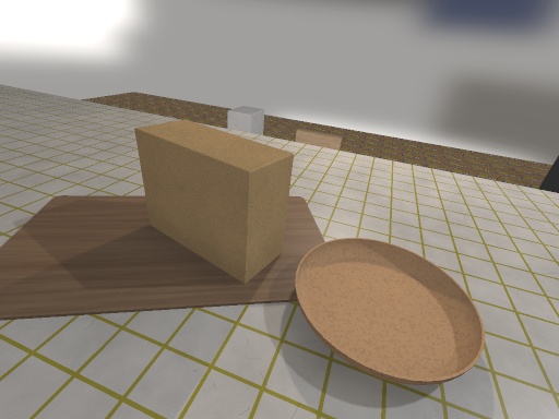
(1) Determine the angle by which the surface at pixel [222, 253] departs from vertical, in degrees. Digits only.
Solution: 0
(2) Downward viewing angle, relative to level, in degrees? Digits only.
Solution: 30
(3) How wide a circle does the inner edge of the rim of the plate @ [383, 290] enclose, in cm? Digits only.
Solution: 15.8
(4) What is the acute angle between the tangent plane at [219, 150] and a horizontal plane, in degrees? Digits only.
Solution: 0
